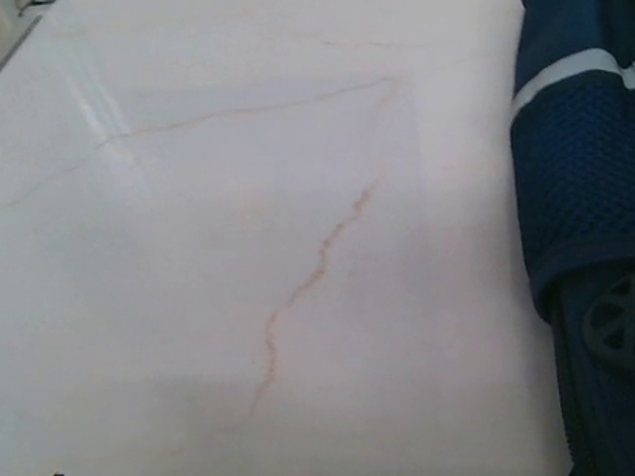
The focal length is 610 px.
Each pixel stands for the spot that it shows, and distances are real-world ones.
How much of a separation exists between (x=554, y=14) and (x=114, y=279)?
18.7 cm

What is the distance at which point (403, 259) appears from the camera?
0.201 m

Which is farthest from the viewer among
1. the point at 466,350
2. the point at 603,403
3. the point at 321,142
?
the point at 321,142

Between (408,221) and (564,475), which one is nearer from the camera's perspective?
(564,475)

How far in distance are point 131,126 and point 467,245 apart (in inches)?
6.50

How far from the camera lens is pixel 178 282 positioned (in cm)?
21.4

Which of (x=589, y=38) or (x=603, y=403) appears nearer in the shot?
(x=603, y=403)

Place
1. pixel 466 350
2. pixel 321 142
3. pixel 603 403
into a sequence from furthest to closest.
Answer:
pixel 321 142 → pixel 466 350 → pixel 603 403

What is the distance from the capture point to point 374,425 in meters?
0.164

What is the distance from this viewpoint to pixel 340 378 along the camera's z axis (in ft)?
0.578

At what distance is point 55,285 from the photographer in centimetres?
22.6

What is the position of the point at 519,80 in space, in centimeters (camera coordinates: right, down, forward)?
(7.4, -5.7, 22.2)

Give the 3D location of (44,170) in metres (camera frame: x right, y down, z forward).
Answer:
(-0.117, -0.029, 0.275)

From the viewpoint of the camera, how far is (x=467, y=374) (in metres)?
0.168

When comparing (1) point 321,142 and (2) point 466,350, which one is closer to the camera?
(2) point 466,350

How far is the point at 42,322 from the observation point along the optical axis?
0.215 meters

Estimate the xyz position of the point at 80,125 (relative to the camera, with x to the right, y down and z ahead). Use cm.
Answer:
(-10.9, -5.1, 29.3)

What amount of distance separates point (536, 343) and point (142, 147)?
185 mm

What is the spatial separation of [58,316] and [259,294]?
71 mm

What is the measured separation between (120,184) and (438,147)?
12.9 cm

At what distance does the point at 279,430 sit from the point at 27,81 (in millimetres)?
252

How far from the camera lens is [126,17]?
0.359 m

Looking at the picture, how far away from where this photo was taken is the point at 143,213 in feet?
0.797
